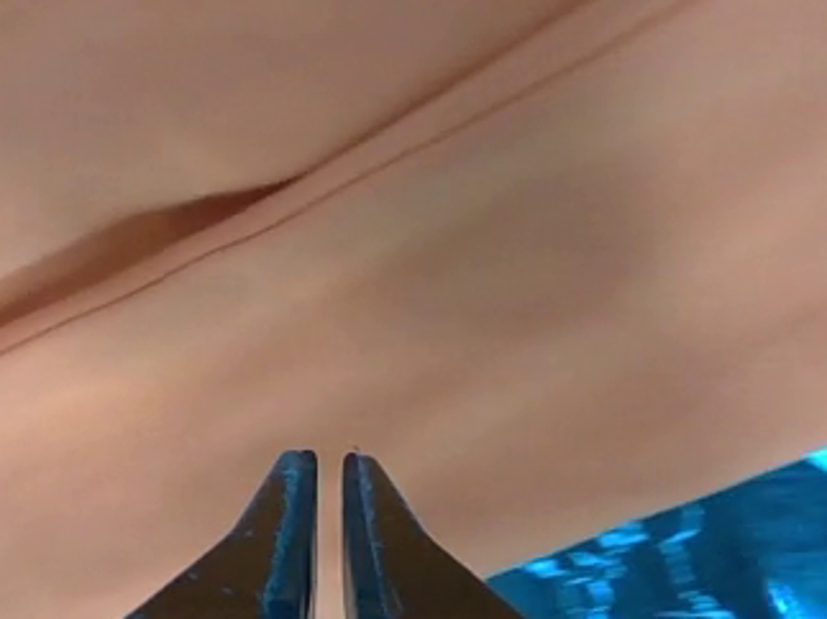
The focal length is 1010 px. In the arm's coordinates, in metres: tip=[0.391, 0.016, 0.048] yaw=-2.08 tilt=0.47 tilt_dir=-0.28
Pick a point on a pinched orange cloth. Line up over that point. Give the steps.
Pinched orange cloth: at (47, 126)
Spot straight below the gripper: (352, 371)
Offset right in the image ≈ -0.050 m
Offset up in the image ≈ 0.045 m
Image right, in the arm's axes = (cos(yaw), sin(yaw)) = (cos(-2.08), sin(-2.08)) = (-0.487, -0.873)
Image up, in the arm's axes = (-sin(yaw), cos(yaw)) = (0.873, -0.487)
Move = offset right * image right + offset up * image up = -0.050 * (-0.487, -0.873) + 0.045 * (0.873, -0.487) = (0.064, 0.022) m
Target = tip + move = (0.391, 0.016) + (0.064, 0.022) = (0.455, 0.038) m
Distance to move = sqrt(0.064^2 + 0.022^2) = 0.068 m
Lined up to begin with (within 0.02 m)? 0.068 >= 0.02, so no
